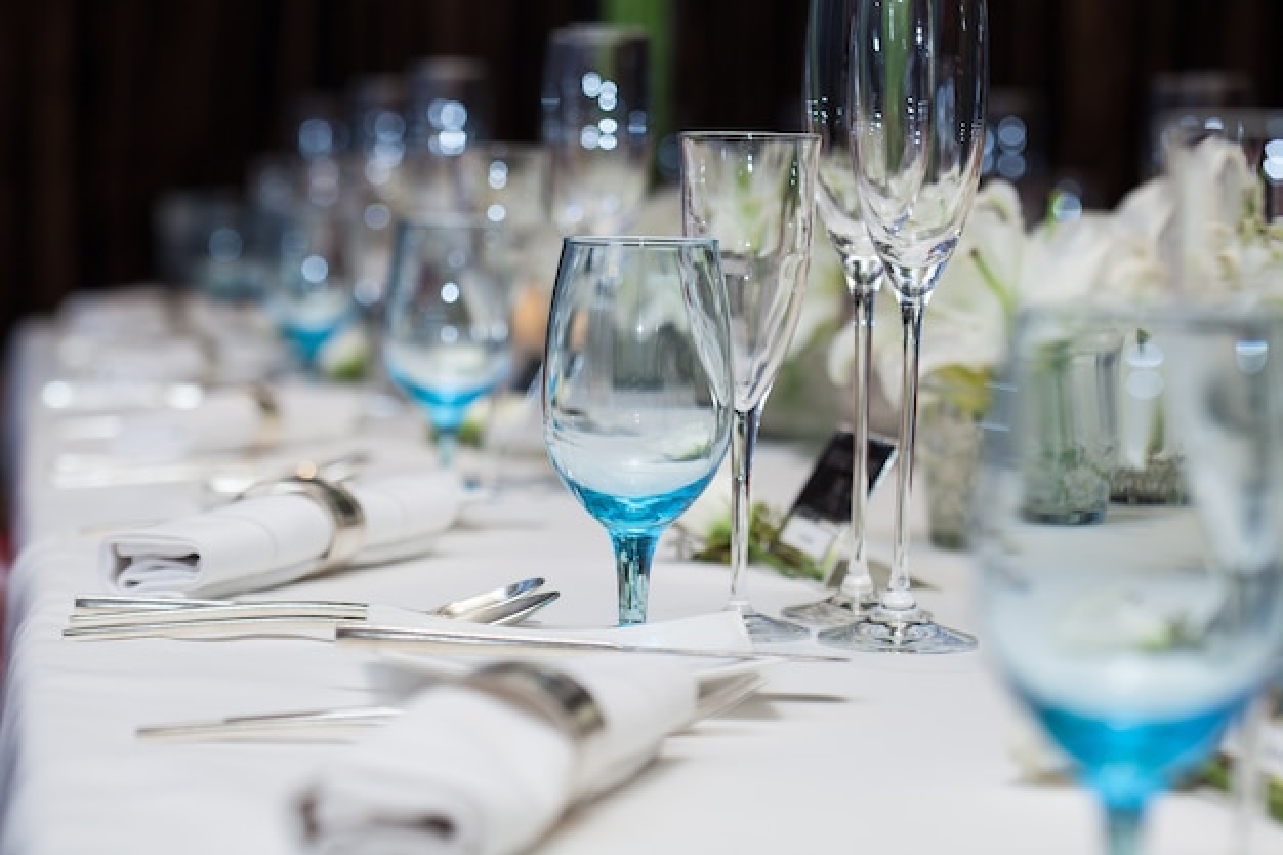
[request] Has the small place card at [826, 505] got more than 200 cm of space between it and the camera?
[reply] No.
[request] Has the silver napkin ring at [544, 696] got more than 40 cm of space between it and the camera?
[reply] Yes.
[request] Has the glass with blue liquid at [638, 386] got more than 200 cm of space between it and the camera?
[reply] No.
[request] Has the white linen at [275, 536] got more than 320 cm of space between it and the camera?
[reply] No.
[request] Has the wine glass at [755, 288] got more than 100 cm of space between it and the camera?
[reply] Yes.
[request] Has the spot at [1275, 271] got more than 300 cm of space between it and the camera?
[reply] No.
